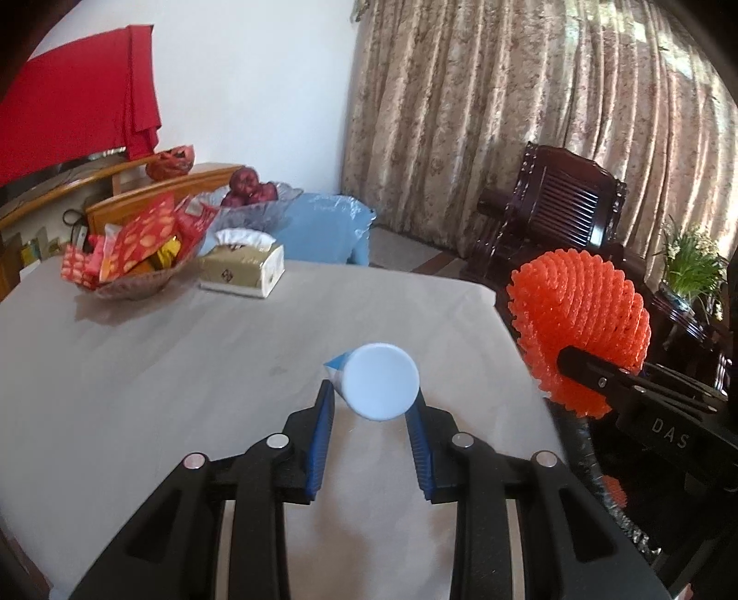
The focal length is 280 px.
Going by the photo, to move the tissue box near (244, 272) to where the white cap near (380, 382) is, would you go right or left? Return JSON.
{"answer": "right"}

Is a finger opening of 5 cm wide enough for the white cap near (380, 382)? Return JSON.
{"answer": true}

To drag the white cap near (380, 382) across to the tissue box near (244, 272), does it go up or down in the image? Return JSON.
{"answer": "up"}

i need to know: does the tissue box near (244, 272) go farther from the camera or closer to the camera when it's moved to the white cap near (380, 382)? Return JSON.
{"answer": "closer"}

